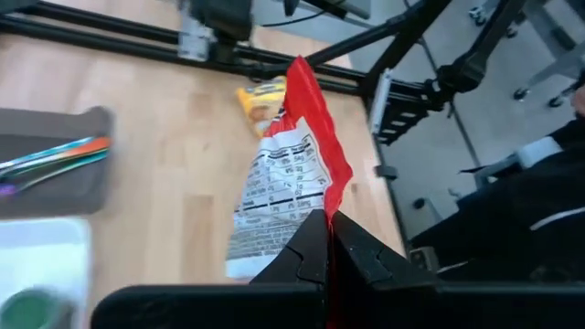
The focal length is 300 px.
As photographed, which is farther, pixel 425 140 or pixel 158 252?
pixel 425 140

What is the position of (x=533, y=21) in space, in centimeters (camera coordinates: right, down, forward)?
(277.7, -170.3, 341.5)

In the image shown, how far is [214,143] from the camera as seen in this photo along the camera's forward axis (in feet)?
1.784

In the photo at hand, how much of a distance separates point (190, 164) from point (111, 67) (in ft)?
0.791

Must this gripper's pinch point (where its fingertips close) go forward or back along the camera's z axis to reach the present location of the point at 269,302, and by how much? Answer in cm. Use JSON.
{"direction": "back", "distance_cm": 7.4}

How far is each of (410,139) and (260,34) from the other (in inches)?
66.01

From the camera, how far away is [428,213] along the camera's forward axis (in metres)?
1.839

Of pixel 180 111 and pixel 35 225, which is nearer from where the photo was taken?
pixel 35 225

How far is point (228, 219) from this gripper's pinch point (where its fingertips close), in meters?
0.401

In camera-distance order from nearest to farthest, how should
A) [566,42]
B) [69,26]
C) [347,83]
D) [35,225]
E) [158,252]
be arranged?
[35,225] → [158,252] → [69,26] → [347,83] → [566,42]

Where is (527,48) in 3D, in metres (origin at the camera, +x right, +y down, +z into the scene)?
(3.062, -1.561, 3.850)

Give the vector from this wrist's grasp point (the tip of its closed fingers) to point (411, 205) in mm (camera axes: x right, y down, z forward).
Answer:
(709, 212, 1710)

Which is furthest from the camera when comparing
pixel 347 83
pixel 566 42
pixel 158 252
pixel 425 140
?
pixel 566 42

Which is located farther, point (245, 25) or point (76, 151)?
point (245, 25)

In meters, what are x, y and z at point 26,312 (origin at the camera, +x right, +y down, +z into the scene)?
(-0.242, 0.130, 0.264)

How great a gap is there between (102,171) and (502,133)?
10.178 ft

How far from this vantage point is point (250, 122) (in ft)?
1.893

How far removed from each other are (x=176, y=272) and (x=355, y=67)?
0.657 metres

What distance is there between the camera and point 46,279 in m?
0.362

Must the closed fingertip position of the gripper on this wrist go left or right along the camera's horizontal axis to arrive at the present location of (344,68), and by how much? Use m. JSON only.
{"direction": "right", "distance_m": 0.116}

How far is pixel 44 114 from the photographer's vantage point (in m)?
0.413

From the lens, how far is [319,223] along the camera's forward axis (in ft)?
0.299

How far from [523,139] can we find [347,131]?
9.451 ft

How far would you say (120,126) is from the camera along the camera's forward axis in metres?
0.492

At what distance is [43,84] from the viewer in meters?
0.476

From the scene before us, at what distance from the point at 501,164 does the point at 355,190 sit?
1108mm

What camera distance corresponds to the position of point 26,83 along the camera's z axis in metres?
0.466
